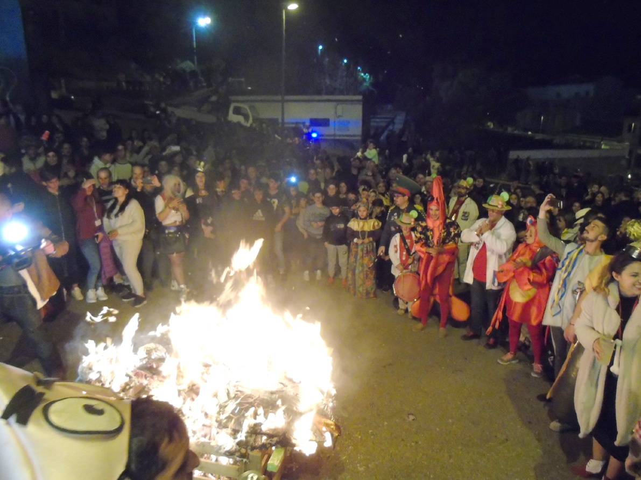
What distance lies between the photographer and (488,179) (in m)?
18.2

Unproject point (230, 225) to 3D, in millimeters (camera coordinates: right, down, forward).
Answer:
(-1526, -247, 7738)

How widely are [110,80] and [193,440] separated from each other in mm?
22837

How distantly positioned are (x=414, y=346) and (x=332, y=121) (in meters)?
21.9

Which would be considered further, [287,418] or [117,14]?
[117,14]

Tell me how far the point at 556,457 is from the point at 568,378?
736 mm

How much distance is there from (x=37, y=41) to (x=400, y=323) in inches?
830

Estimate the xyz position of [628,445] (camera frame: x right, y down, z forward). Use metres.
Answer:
(2.39, 1.60, 3.54)

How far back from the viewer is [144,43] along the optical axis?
29.0 metres

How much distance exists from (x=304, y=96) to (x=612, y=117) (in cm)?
2985

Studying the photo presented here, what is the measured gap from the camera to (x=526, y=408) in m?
4.84

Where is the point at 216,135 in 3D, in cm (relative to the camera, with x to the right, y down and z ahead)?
(-427, -427, 1866)

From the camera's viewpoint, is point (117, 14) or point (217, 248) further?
point (117, 14)

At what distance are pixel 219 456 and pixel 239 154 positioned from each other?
13439 mm

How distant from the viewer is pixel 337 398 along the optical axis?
493 cm

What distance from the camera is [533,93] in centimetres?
5022

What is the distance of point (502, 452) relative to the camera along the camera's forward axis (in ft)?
13.7

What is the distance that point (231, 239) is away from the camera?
25.7 ft

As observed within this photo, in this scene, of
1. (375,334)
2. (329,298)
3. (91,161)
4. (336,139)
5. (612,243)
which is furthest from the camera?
(336,139)

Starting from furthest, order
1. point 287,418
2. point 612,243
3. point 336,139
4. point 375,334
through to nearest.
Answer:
point 336,139, point 375,334, point 612,243, point 287,418

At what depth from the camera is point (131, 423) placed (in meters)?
1.84

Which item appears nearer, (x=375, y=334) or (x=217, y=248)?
(x=375, y=334)

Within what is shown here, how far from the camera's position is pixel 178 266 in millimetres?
7504
